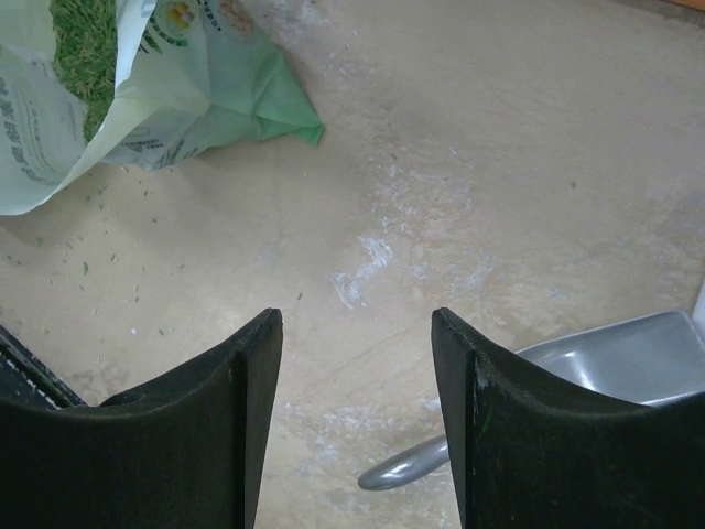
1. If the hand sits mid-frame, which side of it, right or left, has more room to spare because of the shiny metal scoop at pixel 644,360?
left
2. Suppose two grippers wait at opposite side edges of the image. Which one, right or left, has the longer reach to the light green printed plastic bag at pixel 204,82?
right
